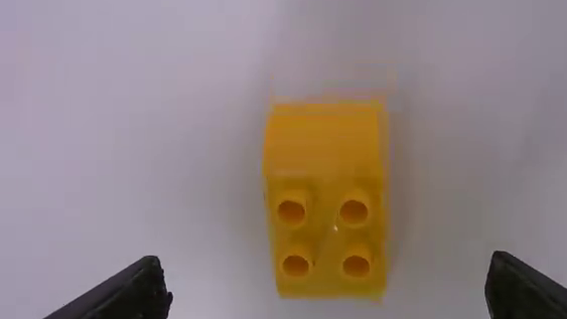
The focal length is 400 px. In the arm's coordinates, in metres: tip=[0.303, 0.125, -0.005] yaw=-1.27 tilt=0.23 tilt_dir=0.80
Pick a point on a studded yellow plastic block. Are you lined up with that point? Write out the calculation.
Studded yellow plastic block: pixel (327, 158)
Spot straight below the gripper: (329, 257)
Gap right in the picture ~ -0.001 m
Gap up in the picture ~ 0.027 m
Picture right, in the arm's axes = (cos(yaw), sin(yaw)) = (cos(-1.27), sin(-1.27)) = (0.296, -0.955)
Picture up, in the arm's axes = (-sin(yaw), cos(yaw)) = (0.955, 0.296)
Move = gap right * picture right + gap up * picture up = -0.001 * (0.296, -0.955) + 0.027 * (0.955, 0.296) = (0.025, 0.009) m
New position = tip + move = (0.303, 0.125) + (0.025, 0.009) = (0.328, 0.134) m
Length of the move = sqrt(0.025**2 + 0.009**2) = 0.027 m
Lined up (within 0.02 m)? 0.027 >= 0.02, so no
